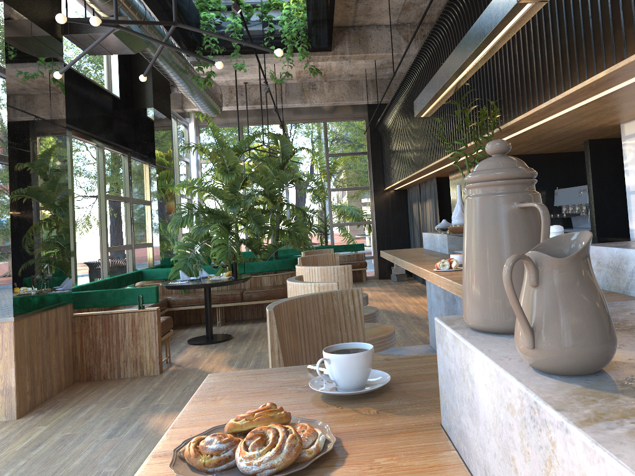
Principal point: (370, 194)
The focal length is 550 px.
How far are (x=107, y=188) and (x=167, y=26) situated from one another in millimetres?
2326

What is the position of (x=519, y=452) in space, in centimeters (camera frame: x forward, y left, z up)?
(46, -13, -22)

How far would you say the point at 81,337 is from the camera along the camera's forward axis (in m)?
5.25

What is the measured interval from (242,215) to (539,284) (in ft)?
28.7

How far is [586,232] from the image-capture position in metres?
0.52

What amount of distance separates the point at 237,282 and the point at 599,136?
432cm

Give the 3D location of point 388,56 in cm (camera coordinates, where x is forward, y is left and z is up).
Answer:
(886, -29, 222)

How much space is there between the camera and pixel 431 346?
5.12 m

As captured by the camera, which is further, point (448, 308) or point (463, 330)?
point (448, 308)

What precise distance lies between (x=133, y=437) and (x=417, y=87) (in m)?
5.92

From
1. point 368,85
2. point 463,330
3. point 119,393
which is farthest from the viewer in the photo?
point 368,85

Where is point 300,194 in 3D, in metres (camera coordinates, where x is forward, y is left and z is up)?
(12.71, 1.61, -0.01)

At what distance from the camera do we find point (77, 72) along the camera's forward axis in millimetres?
6362

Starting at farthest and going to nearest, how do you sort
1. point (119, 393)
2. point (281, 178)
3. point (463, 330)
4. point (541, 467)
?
point (281, 178) → point (119, 393) → point (463, 330) → point (541, 467)

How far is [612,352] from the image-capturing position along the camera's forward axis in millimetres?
461

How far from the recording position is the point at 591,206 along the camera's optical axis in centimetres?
561

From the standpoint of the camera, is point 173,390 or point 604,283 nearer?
point 604,283

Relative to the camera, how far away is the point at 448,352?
2.31 ft

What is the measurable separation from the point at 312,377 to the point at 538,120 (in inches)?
141

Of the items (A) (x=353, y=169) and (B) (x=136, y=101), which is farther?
(A) (x=353, y=169)

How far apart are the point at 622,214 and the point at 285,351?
4.89m

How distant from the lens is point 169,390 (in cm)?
475

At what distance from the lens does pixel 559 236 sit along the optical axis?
52cm
